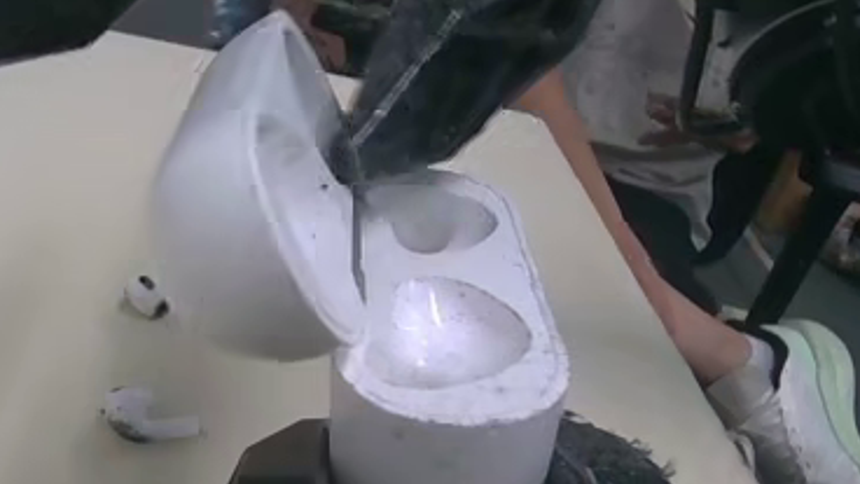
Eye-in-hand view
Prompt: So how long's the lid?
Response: about 2.9 centimetres

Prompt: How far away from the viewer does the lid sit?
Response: about 7.0 centimetres

